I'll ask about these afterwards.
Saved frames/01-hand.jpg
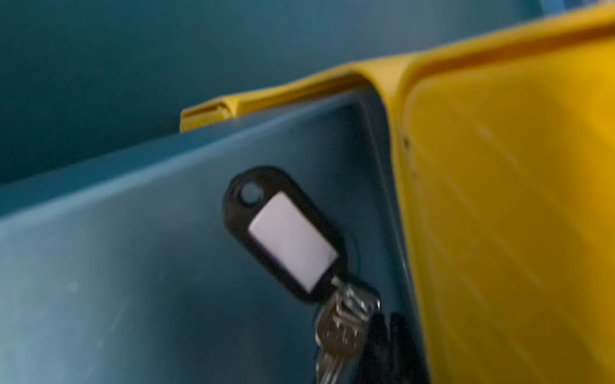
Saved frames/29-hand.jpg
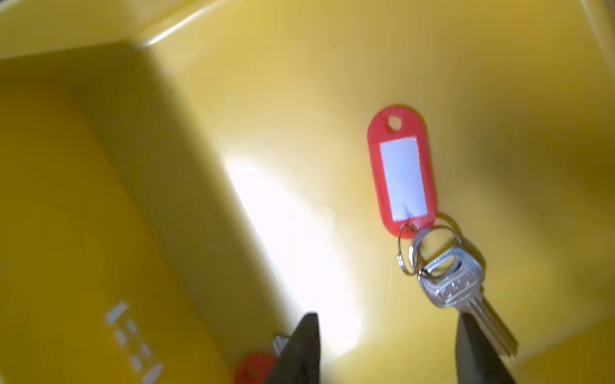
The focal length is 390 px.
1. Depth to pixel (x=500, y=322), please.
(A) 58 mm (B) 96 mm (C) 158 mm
C
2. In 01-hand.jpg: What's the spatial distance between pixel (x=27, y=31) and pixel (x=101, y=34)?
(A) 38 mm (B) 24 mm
B
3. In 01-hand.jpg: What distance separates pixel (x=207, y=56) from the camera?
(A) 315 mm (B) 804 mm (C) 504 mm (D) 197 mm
D
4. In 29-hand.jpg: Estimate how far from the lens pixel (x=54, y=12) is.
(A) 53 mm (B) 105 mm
B
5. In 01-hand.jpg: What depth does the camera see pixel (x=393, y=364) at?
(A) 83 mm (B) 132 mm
A
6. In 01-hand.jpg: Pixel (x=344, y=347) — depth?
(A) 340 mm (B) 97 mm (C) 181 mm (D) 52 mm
B
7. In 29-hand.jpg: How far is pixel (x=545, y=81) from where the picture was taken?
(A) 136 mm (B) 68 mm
A
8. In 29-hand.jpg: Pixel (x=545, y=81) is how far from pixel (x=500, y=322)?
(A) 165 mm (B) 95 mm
B
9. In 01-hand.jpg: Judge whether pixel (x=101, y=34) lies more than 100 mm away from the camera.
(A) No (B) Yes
B
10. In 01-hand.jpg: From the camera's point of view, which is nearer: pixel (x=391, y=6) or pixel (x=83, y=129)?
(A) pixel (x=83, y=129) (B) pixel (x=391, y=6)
A
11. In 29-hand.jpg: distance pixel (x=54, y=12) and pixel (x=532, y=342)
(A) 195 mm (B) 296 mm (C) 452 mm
A
